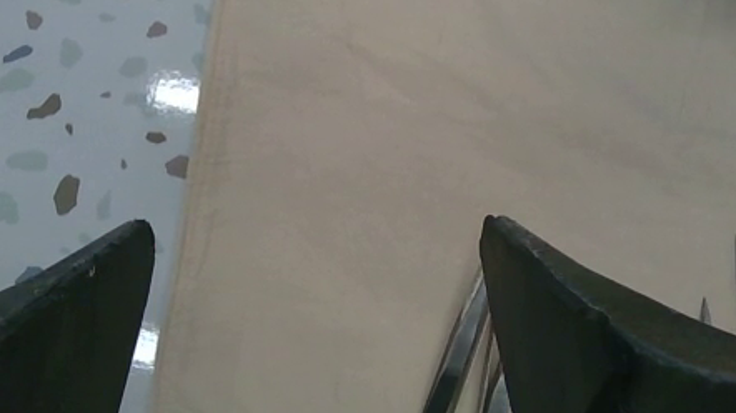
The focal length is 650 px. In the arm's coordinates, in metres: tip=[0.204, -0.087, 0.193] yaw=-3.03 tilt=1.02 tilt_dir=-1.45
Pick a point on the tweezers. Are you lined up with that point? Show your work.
Tweezers: pixel (437, 412)
Where the gripper would land if lowered straight down: (331, 239)
Offset right in the image: about 0.051 m
Offset up in the image: about -0.081 m
Image right, in the arm's axes = (cos(yaw), sin(yaw)) = (cos(-3.03), sin(-3.03)) = (-0.994, -0.111)
Image up, in the arm's axes = (-sin(yaw), cos(yaw)) = (0.111, -0.994)
Move = offset right * image right + offset up * image up = 0.051 * (-0.994, -0.111) + (-0.081) * (0.111, -0.994) = (-0.060, 0.075) m
Goal = tip + move = (0.204, -0.087) + (-0.060, 0.075) = (0.144, -0.012) m
Distance to move = sqrt((-0.060)^2 + 0.075^2) = 0.096 m
Lined up (within 0.02 m)? 0.096 >= 0.02, so no
